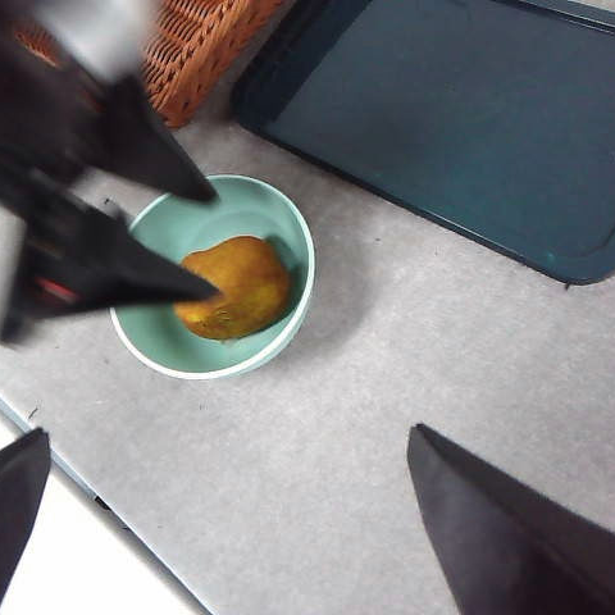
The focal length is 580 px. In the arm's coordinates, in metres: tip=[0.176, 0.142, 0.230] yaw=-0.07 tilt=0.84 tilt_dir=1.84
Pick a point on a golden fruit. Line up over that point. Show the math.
Golden fruit: pixel (237, 283)
Going straight down, the gripper lands at: (362, 512)
Error right in the image ≈ -0.052 m
Error up in the image ≈ 0.116 m
Image right, in the arm's axes = (cos(yaw), sin(yaw)) = (cos(-0.07), sin(-0.07)) = (0.998, -0.070)
Image up, in the arm's axes = (-sin(yaw), cos(yaw)) = (0.070, 0.998)
Move = error right * image right + error up * image up = -0.052 * (0.998, -0.070) + 0.116 * (0.070, 0.998) = (-0.044, 0.119) m
Target = tip + move = (0.176, 0.142) + (-0.044, 0.119) = (0.132, 0.261) m
Length of the move = sqrt((-0.044)^2 + 0.119^2) = 0.127 m
Lined up already (within 0.02 m)? 0.127 >= 0.02, so no
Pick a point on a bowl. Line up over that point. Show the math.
Bowl: pixel (145, 352)
Going straight down, the gripper lands at: (362, 512)
Error right in the image ≈ -0.107 m
Error up in the image ≈ 0.082 m
Image right, in the arm's axes = (cos(yaw), sin(yaw)) = (cos(-0.07), sin(-0.07)) = (0.998, -0.070)
Image up, in the arm's axes = (-sin(yaw), cos(yaw)) = (0.070, 0.998)
Move = error right * image right + error up * image up = -0.107 * (0.998, -0.070) + 0.082 * (0.070, 0.998) = (-0.101, 0.089) m
Target = tip + move = (0.176, 0.142) + (-0.101, 0.089) = (0.075, 0.231) m
Length of the move = sqrt((-0.101)^2 + 0.089^2) = 0.135 m
Lined up already (within 0.02 m)? 0.135 >= 0.02, so no
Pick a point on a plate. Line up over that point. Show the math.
Plate: pixel (450, 115)
Going straight down, the gripper lands at: (362, 512)
Error right in the image ≈ 0.072 m
Error up in the image ≈ 0.231 m
Image right, in the arm's axes = (cos(yaw), sin(yaw)) = (cos(-0.07), sin(-0.07)) = (0.998, -0.070)
Image up, in the arm's axes = (-sin(yaw), cos(yaw)) = (0.070, 0.998)
Move = error right * image right + error up * image up = 0.072 * (0.998, -0.070) + 0.231 * (0.070, 0.998) = (0.088, 0.225) m
Target = tip + move = (0.176, 0.142) + (0.088, 0.225) = (0.264, 0.367) m
Length of the move = sqrt(0.088^2 + 0.225^2) = 0.242 m
Lined up already (within 0.02 m)? 0.242 >= 0.02, so no
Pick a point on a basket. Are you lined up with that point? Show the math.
Basket: pixel (194, 39)
Going straight down, the gripper lands at: (362, 512)
Error right in the image ≈ -0.073 m
Error up in the image ≈ 0.276 m
Image right, in the arm's axes = (cos(yaw), sin(yaw)) = (cos(-0.07), sin(-0.07)) = (0.998, -0.070)
Image up, in the arm's axes = (-sin(yaw), cos(yaw)) = (0.070, 0.998)
Move = error right * image right + error up * image up = -0.073 * (0.998, -0.070) + 0.276 * (0.070, 0.998) = (-0.054, 0.281) m
Target = tip + move = (0.176, 0.142) + (-0.054, 0.281) = (0.122, 0.423) m
Length of the move = sqrt((-0.054)^2 + 0.281^2) = 0.286 m
Lined up (within 0.02 m)? 0.286 >= 0.02, so no
